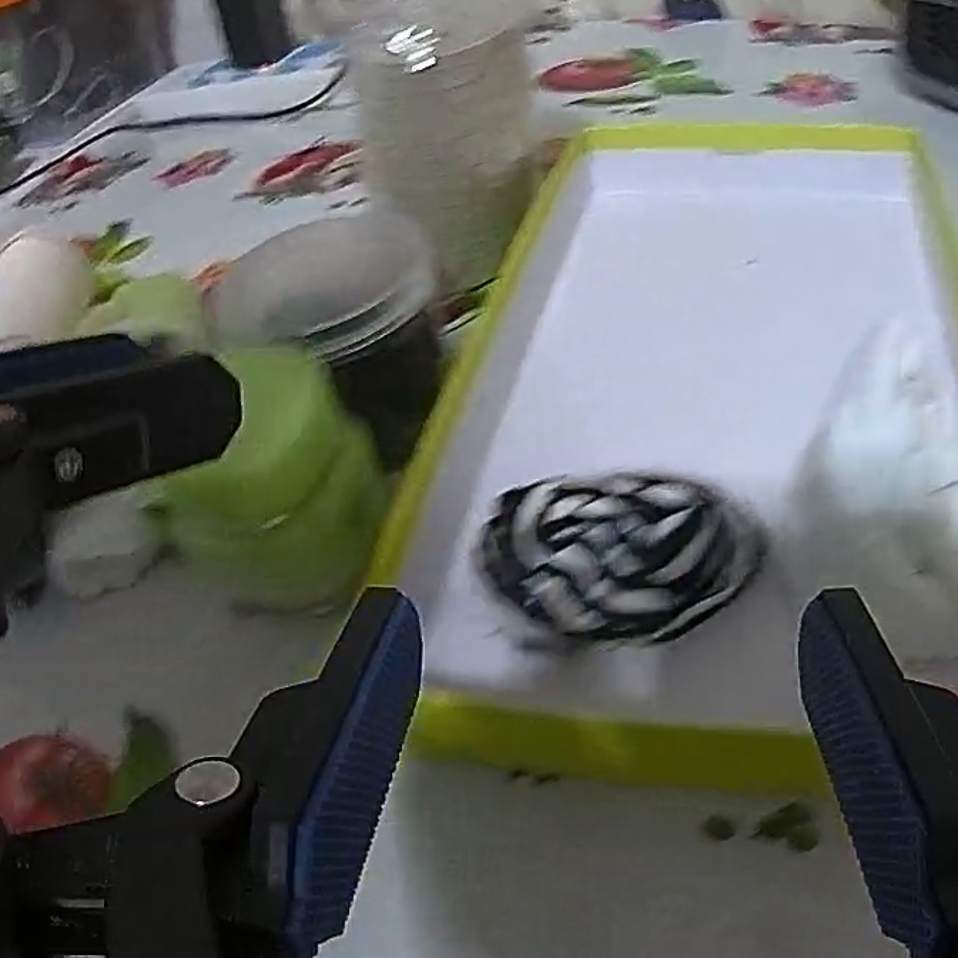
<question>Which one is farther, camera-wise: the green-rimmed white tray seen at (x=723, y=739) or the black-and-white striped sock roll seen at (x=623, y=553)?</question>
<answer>black-and-white striped sock roll</answer>
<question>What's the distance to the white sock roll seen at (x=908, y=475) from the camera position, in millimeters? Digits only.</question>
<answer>181</answer>
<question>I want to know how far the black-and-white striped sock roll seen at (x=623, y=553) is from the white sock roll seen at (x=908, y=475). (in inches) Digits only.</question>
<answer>2.8</answer>
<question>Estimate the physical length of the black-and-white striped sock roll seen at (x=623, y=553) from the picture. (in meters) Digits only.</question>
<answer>0.074</answer>
